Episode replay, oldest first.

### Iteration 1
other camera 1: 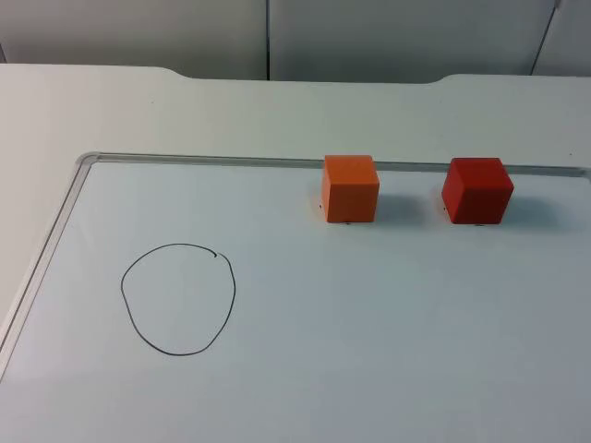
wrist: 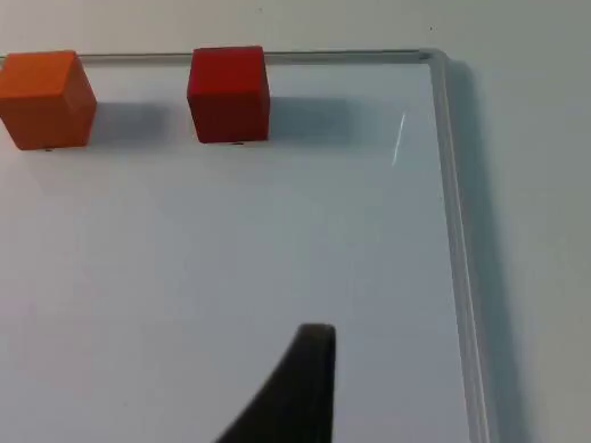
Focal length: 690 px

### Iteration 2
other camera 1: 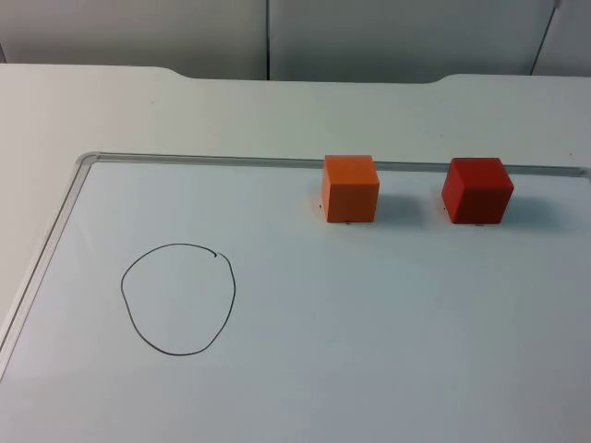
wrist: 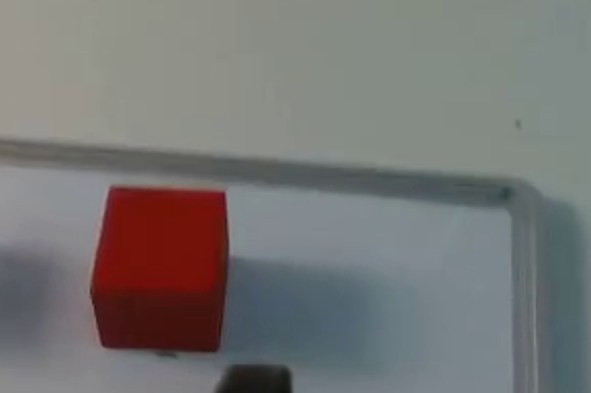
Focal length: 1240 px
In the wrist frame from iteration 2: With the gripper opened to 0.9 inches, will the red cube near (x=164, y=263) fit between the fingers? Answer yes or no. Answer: No
